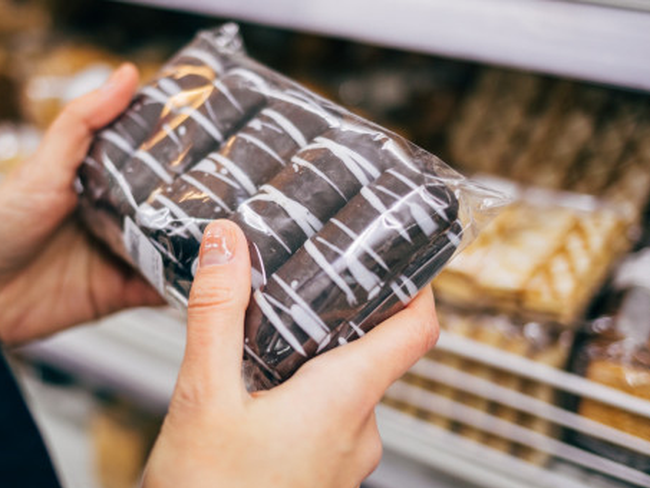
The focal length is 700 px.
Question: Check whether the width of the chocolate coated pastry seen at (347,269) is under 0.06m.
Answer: Yes.

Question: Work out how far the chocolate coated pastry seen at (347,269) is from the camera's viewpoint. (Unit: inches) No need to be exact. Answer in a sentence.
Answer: From where the picture was taken, the chocolate coated pastry seen at (347,269) is about 9in away.

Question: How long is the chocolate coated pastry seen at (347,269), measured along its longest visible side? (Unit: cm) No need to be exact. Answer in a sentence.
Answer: The length of the chocolate coated pastry seen at (347,269) is about 9cm.

